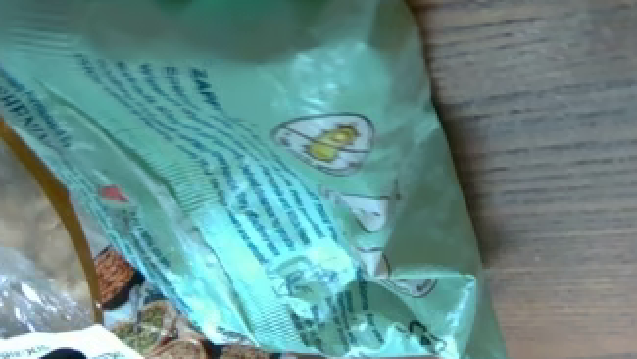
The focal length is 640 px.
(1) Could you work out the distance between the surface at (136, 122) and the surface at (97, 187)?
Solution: 0.022 metres.
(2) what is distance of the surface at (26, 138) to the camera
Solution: 0.098 metres.
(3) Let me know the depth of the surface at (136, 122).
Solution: 0.086 metres.
